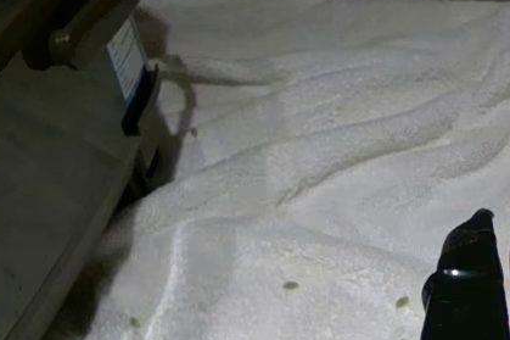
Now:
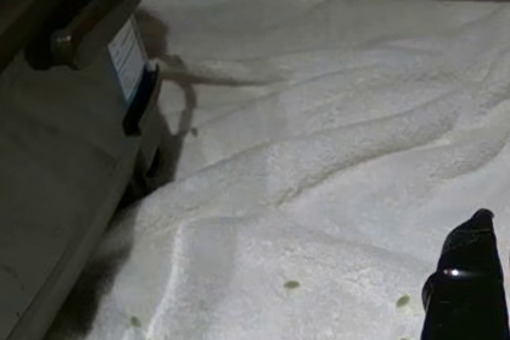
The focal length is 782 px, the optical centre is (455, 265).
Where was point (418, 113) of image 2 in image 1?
[418, 113]
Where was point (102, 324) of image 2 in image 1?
[101, 325]
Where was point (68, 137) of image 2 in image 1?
[67, 137]
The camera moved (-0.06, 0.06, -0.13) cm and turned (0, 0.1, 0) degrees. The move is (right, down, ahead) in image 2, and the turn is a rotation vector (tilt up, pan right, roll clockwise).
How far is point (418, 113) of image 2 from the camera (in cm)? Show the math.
In image 1: (418, 113)
Lens distortion: small
Corrected for the turn = (418, 113) rotated by (0, -0.1, 0) degrees = (417, 113)
Parallax in x = 417 - 418 = -1 px, too small to triangulate
Estimated depth ≈ 50.2 cm
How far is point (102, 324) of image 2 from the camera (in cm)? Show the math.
In image 1: (101, 325)
Lens distortion: small
Corrected for the turn = (101, 325) rotated by (0, -0.1, 0) degrees = (99, 325)
Parallax in x = 99 - 102 = -3 px, too small to triangulate
Estimated depth ≈ 39.0 cm
